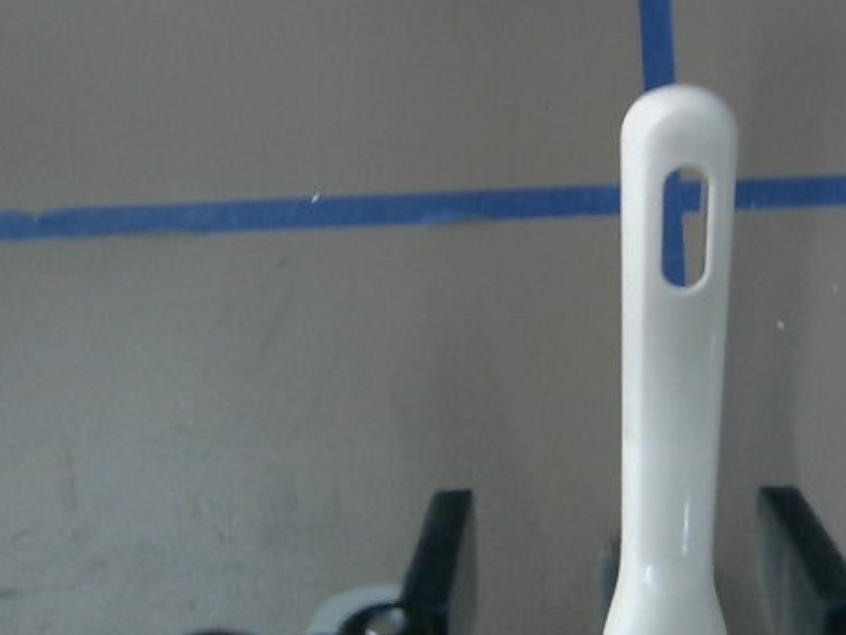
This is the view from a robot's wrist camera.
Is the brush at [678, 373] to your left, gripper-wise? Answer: no
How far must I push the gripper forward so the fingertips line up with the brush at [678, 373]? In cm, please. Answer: 5.0
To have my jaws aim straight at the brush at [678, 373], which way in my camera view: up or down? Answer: up
